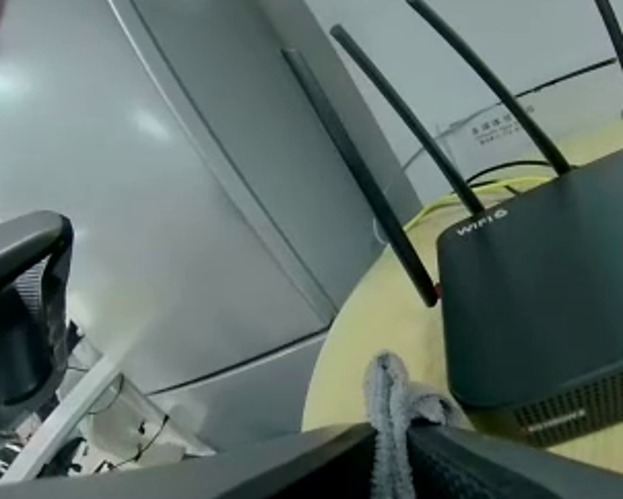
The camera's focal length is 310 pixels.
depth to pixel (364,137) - 69.5 centimeters
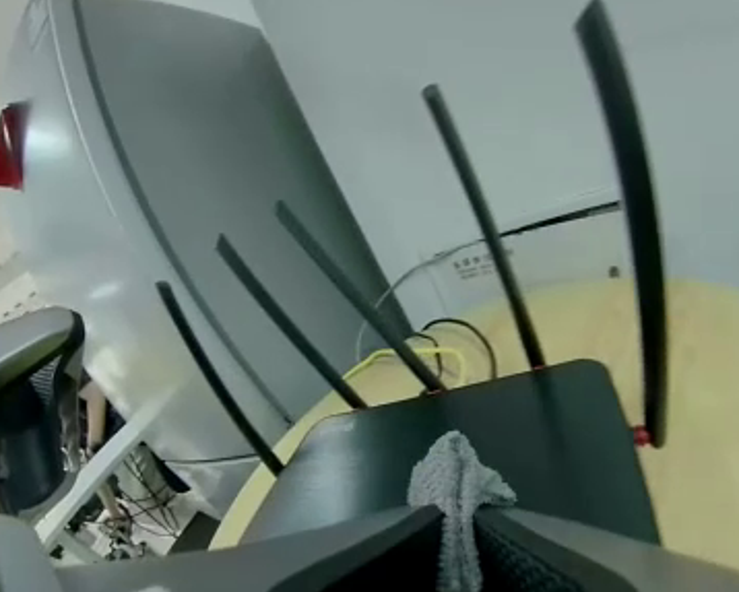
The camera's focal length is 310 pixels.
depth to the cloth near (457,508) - 8.5 centimeters
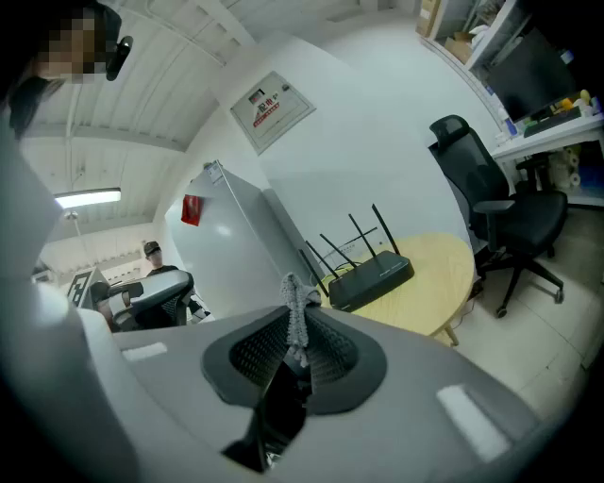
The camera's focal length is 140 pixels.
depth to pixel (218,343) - 5.0 centimeters
